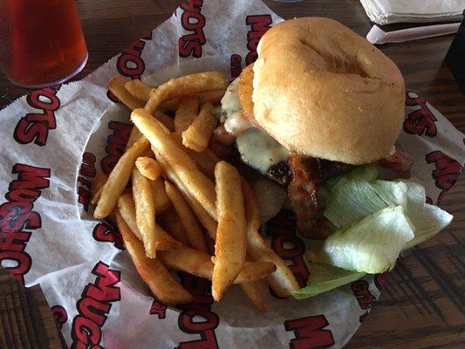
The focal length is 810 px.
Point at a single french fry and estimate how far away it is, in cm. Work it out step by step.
Pixel: (228, 229)
Endpoints: (219, 299), (231, 165)
Size in pixels = sqrt((231 - 219)^2 + (299 - 165)^2) = 135 px
True size: about 8.6 cm
Depth = focal length * true size / size in pixels = 810 * 8.6 / 135 = 51.6 cm
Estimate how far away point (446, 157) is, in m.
0.626
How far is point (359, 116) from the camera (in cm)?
52.3
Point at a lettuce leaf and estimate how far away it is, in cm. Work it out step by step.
Pixel: (369, 227)
Endpoints: (292, 293), (421, 187)
Size in pixels = sqrt((421 - 292)^2 + (293 - 187)^2) = 167 px
True size: about 11.4 cm
Depth = focal length * true size / size in pixels = 810 * 11.4 / 167 = 55.3 cm
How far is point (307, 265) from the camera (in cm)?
56.0
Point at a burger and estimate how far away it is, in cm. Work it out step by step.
Pixel: (315, 112)
Endpoints: (299, 232), (334, 21)
Size in pixels = sqrt((334 - 299)^2 + (232 - 21)^2) = 214 px
True size: about 14.4 cm
Depth = focal length * true size / size in pixels = 810 * 14.4 / 214 = 54.5 cm
